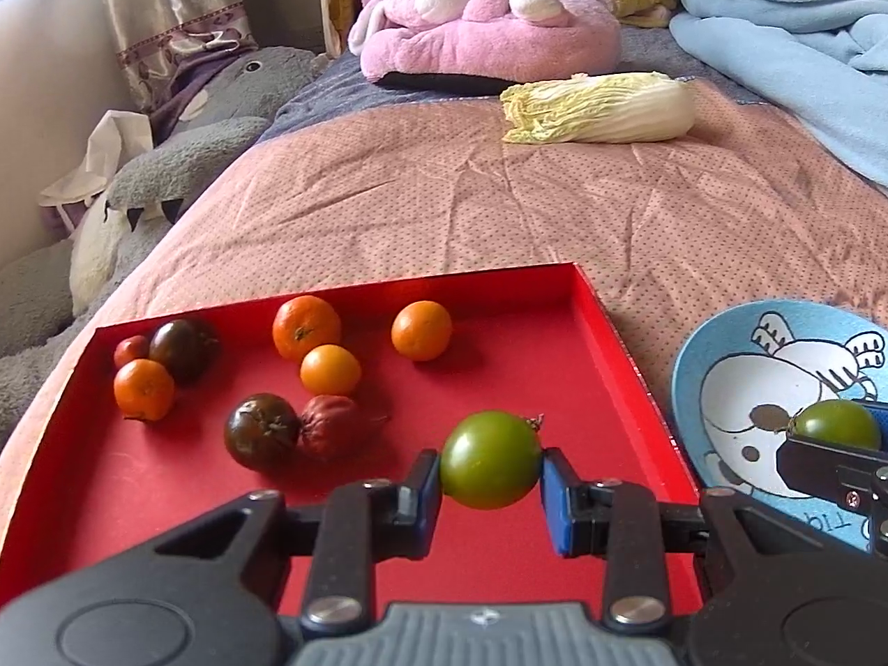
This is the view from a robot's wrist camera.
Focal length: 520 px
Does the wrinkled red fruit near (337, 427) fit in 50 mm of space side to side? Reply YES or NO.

YES.

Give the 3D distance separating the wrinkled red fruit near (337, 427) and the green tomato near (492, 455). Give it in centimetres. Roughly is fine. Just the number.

12

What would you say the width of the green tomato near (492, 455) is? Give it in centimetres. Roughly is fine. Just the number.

3

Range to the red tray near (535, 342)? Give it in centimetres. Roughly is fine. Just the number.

31

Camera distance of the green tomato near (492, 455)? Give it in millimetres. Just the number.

141

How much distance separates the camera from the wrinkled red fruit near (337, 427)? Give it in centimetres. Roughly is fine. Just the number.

23

